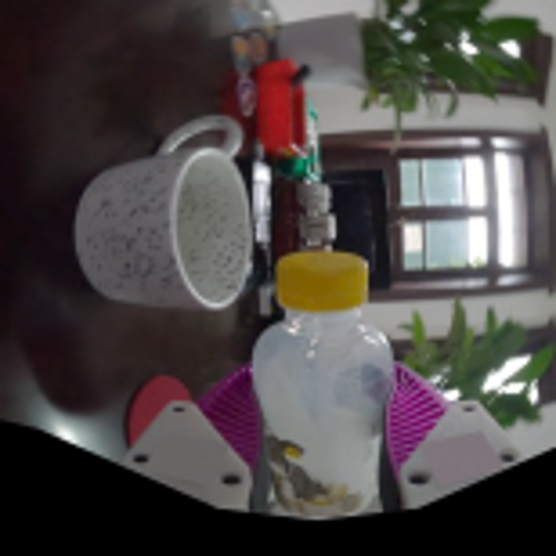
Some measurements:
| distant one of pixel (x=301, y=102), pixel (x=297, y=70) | pixel (x=301, y=102) |
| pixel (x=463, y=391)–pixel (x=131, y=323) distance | 63 cm |
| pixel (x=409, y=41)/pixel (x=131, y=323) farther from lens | pixel (x=409, y=41) |
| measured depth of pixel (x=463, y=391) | 55 cm |
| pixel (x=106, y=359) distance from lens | 18 cm |
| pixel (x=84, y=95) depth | 14 cm |
